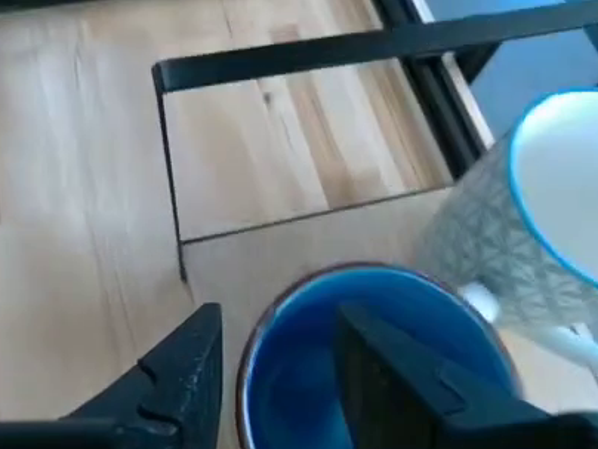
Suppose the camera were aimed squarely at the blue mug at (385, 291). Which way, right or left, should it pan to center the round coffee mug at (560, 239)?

right

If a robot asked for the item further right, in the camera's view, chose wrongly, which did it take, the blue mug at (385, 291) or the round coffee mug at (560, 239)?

the blue mug

